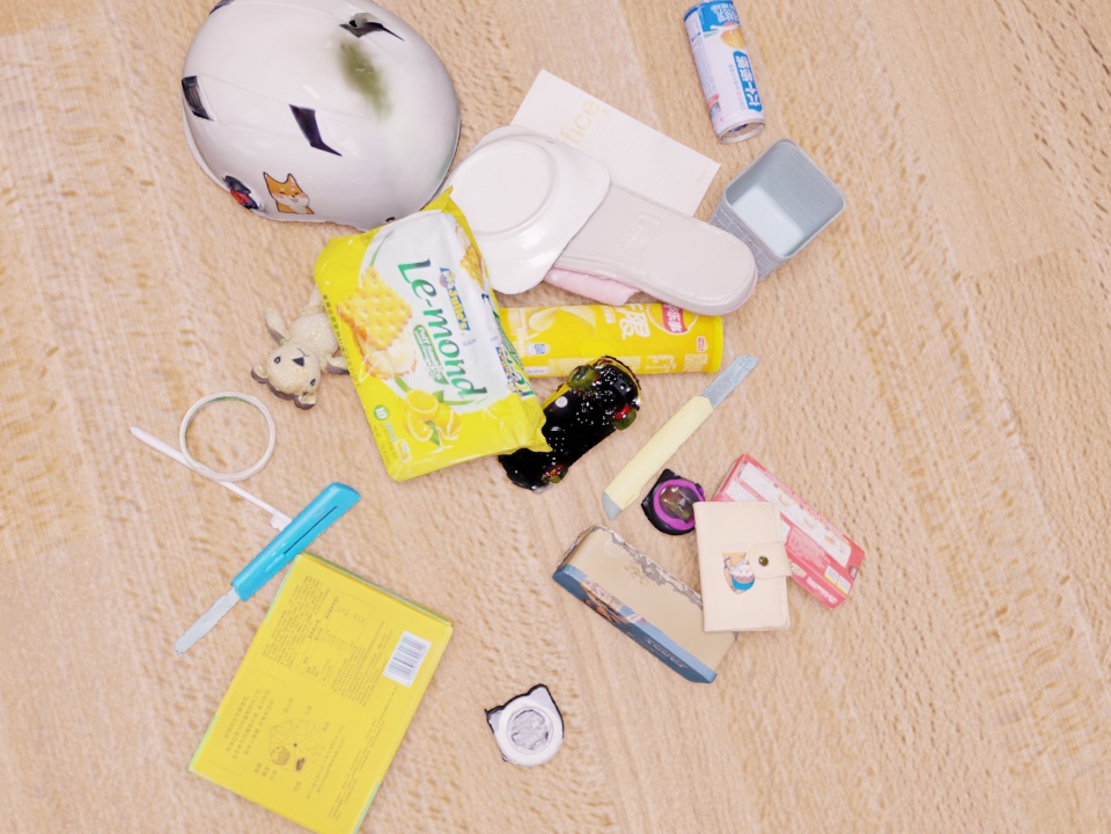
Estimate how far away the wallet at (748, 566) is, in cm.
94.6
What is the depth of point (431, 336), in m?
0.92
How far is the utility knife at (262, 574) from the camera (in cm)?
98.2
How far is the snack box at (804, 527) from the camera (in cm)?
100.5
